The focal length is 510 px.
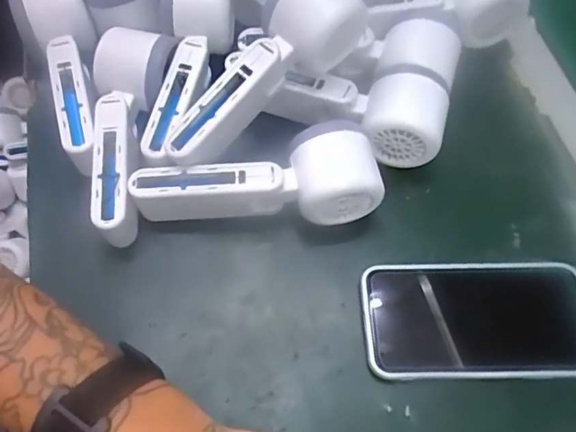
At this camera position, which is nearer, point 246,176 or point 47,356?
point 47,356

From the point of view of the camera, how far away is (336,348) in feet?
1.089

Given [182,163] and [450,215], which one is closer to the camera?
[182,163]

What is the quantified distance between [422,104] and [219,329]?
20.5 centimetres

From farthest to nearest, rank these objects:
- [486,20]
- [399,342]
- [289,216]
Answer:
[486,20], [289,216], [399,342]

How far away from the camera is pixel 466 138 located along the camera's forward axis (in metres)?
0.404

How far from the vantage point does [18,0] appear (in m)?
0.372

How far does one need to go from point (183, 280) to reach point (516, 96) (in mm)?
300

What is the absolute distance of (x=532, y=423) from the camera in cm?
32.0

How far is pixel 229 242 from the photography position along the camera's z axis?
0.364 m

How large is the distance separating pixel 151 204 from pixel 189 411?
14.6 centimetres

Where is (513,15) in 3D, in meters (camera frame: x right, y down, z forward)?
(0.177, -0.158, 0.417)

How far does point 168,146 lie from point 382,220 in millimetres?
161

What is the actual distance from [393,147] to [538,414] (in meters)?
0.193

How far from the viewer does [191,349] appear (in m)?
0.328

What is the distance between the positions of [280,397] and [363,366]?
56 mm

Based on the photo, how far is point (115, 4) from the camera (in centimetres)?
37.4

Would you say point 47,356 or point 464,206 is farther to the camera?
point 464,206

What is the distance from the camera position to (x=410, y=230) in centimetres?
37.7

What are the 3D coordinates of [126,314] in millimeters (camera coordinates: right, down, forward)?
(-107, 65, 332)

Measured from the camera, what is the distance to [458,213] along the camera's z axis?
38.2cm

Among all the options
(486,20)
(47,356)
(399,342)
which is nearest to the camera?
(47,356)

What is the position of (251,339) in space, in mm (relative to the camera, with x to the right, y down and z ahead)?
(-24, 80, 333)
